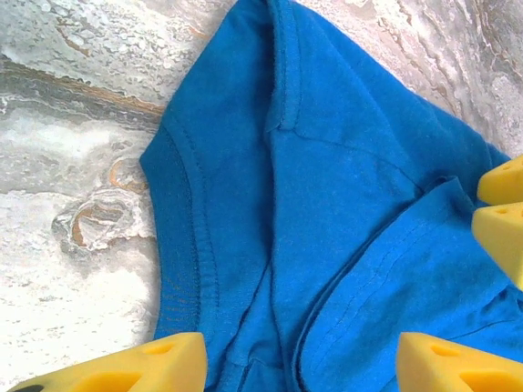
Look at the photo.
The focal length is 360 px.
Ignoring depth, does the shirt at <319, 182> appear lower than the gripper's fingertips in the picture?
No.
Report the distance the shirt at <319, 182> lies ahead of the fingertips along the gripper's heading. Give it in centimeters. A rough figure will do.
Approximately 9 centimeters.
